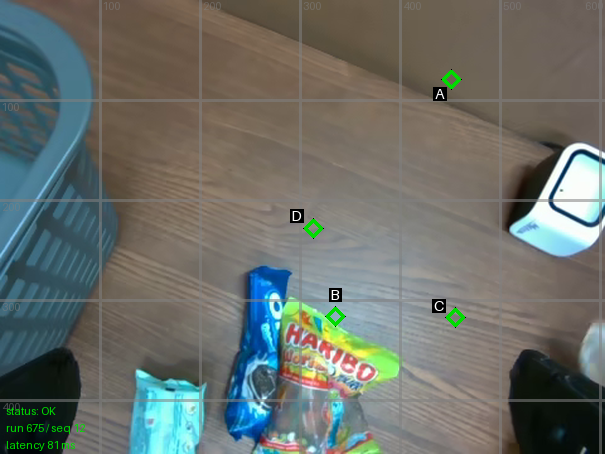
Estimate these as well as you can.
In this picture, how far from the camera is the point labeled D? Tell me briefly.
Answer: 0.531 metres from the camera.
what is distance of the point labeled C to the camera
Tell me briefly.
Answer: Looks like 0.527 metres.
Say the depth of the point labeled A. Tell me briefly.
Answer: 0.585 metres or so.
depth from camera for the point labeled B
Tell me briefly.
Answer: Somewhere near 0.504 metres.
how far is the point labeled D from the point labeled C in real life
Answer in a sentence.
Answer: I get 0.214 metres.
